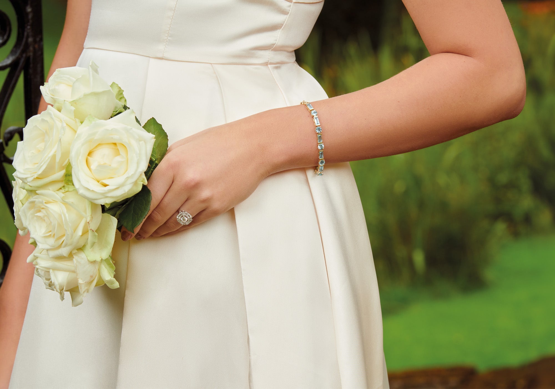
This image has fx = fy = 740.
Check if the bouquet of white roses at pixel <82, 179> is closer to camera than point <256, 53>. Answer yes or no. Yes
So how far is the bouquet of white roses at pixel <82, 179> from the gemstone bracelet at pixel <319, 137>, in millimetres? Close to 218mm.
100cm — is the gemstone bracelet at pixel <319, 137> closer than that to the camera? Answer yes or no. Yes
